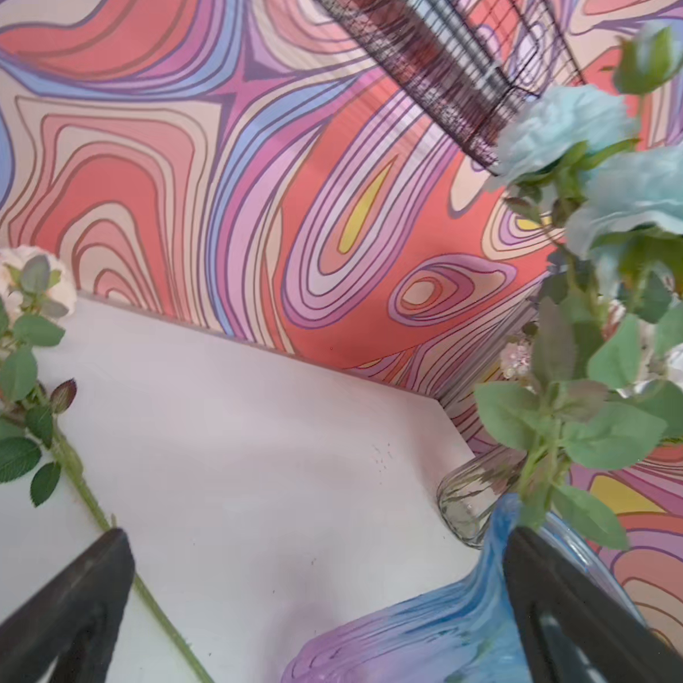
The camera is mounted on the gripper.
Suppose the planner mirrors the frame horizontally. Which side, left or right, holds the blue hydrangea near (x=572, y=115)?
1) left 2) right
Answer:
1) left
Would the centre of the photo get closer to the blue hydrangea if the blue hydrangea were nudged slightly leftward?
1) yes 2) no
Answer:
1) yes
